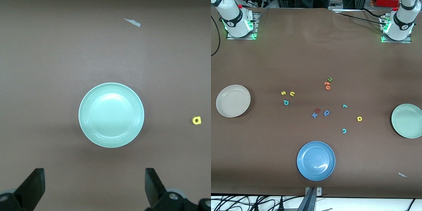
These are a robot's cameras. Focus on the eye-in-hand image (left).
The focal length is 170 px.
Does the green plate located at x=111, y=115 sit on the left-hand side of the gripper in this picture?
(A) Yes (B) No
B
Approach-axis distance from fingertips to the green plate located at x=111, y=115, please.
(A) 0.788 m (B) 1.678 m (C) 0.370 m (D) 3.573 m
C
